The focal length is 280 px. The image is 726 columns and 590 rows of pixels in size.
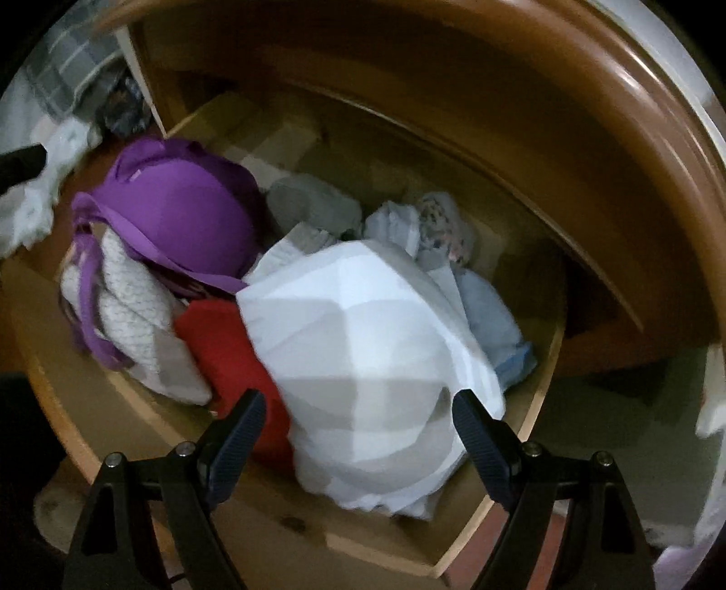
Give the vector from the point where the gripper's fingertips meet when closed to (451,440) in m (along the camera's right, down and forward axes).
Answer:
(0.048, 0.031, 0.002)

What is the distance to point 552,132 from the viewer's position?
65 millimetres

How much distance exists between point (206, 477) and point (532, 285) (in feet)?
0.944

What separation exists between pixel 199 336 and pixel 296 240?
3.39 inches

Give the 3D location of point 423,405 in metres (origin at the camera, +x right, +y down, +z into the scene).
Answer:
(0.032, 0.045, 0.128)

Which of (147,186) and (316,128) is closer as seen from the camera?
(147,186)

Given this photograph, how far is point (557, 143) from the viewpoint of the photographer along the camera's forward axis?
68 mm

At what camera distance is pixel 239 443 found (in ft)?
0.268

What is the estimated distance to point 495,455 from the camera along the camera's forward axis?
0.071 metres

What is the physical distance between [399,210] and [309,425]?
0.517ft

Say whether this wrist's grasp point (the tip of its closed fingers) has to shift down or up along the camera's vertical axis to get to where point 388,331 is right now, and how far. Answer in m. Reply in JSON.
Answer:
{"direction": "up", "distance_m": 0.028}

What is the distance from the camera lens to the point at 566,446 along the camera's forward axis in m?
0.226

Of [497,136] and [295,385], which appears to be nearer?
[497,136]

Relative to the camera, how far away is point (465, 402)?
0.325 ft

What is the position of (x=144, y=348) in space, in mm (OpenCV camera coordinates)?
(-108, 18, 109)

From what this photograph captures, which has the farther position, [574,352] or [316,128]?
[316,128]

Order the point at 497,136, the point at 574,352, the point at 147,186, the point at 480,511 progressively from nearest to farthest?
1. the point at 497,136
2. the point at 147,186
3. the point at 480,511
4. the point at 574,352

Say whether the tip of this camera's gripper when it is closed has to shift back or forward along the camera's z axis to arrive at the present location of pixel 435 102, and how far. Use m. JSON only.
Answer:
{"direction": "back", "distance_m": 0.039}

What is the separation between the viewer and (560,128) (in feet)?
0.201

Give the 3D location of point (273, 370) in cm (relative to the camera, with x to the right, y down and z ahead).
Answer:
(-4.3, 2.9, 13.6)

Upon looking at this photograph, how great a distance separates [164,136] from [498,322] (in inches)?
12.25

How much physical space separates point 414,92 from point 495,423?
0.135m

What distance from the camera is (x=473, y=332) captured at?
0.603ft

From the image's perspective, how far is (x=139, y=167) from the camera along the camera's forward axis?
116 millimetres

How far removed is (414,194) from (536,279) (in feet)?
0.484

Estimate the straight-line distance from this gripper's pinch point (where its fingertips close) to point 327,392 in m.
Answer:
0.016

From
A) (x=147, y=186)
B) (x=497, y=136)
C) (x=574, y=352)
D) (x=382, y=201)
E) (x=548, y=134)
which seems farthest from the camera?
(x=382, y=201)
